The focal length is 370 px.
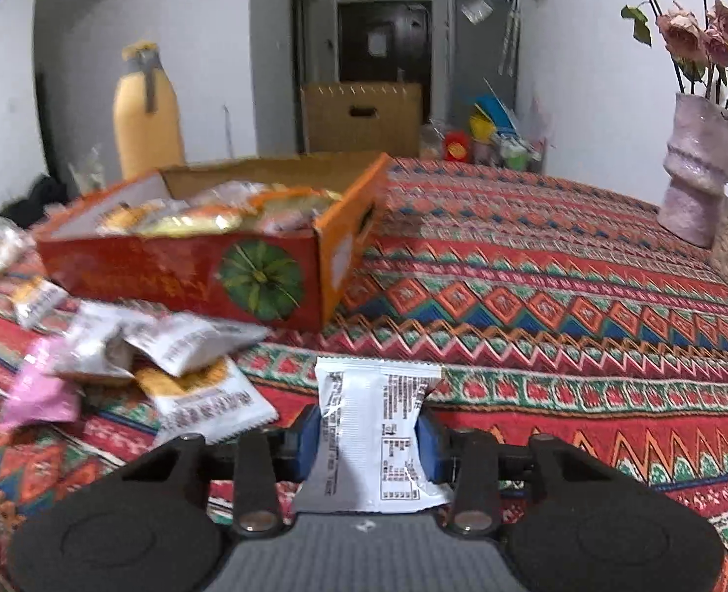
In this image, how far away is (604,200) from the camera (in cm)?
51.7

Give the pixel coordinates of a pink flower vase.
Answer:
[696, 167]

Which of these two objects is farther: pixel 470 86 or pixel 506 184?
pixel 470 86

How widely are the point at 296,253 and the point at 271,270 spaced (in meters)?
0.021

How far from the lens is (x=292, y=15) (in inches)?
107.68

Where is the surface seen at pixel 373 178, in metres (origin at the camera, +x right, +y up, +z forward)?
(0.007, 0.099, 0.298)

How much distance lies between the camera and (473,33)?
87.92 inches

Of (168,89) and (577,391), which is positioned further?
(168,89)

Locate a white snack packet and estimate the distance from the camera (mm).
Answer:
[371,414], 127 mm

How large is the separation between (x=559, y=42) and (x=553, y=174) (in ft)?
2.378

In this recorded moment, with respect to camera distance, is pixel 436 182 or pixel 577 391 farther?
pixel 436 182

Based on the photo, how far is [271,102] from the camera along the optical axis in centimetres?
274.8

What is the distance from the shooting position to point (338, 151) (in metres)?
1.142

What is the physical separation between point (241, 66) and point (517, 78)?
2122 mm

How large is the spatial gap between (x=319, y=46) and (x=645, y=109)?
3.892 m

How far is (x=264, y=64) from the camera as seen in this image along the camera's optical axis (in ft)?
8.145

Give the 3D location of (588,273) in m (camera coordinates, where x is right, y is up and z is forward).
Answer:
(0.212, 0.025, 0.301)

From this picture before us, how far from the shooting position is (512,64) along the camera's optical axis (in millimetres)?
2301

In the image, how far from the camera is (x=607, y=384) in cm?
18.4
